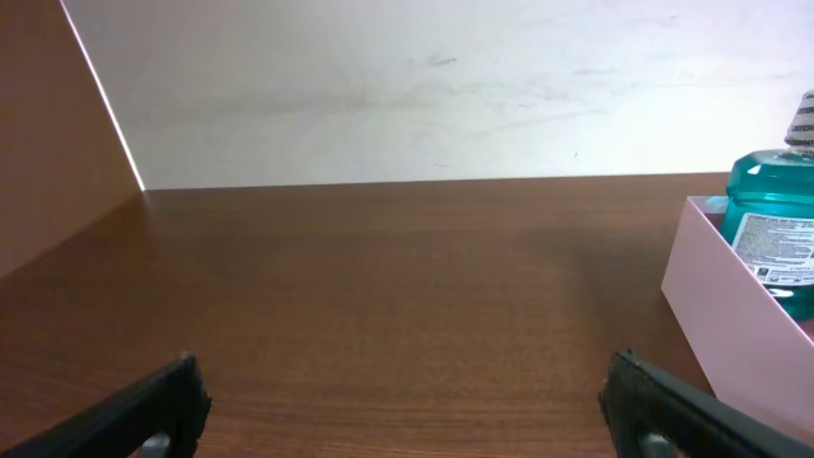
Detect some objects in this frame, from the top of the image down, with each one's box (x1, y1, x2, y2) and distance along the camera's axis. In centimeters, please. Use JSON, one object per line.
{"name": "teal mouthwash bottle", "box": [721, 90, 814, 321], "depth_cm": 28.2}
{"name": "pink box", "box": [661, 197, 814, 445], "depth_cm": 22.9}

